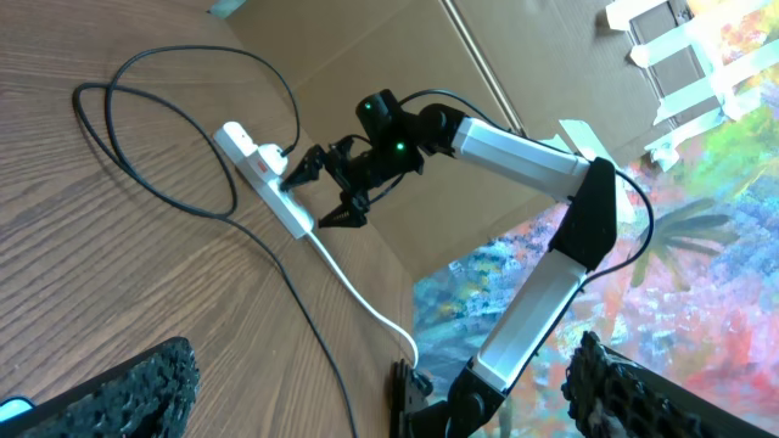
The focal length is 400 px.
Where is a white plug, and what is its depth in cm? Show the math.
Pixel: (258, 159)
Endpoints: (228, 121), (314, 225)
Size in the image = sqrt((314 - 228)^2 + (225 - 121)^2) = 135 px
Real size ≈ 20.4 cm
Distance = focal length * real size / size in the image = 400 * 20.4 / 135 = 60.4 cm
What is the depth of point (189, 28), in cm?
71.3
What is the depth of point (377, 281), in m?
0.86
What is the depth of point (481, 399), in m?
0.50
